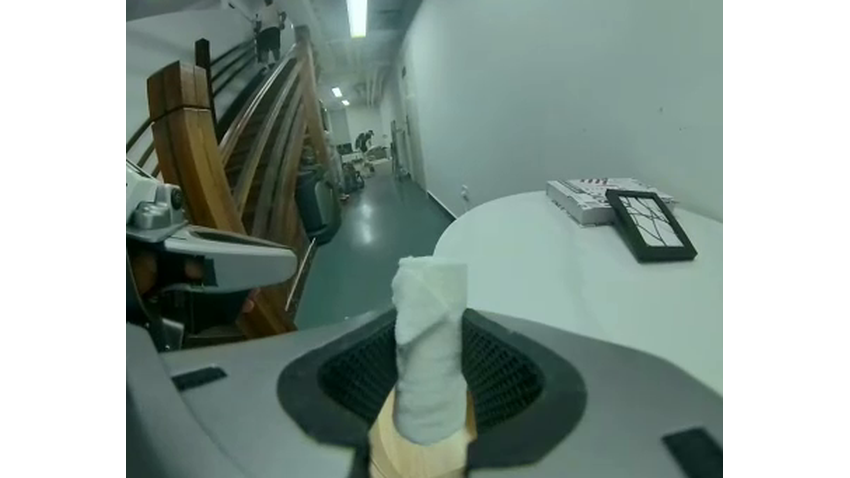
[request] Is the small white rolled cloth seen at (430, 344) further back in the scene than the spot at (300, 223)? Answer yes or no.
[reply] No.
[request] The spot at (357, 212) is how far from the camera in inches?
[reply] 100.7
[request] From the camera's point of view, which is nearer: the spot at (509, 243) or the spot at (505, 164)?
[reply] spot at (509, 243)
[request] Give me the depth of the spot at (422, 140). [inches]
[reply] 94.1
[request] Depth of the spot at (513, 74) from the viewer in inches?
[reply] 27.5
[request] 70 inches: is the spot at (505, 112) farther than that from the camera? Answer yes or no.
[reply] No.
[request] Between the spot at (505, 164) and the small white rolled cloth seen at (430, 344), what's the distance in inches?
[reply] 41.8
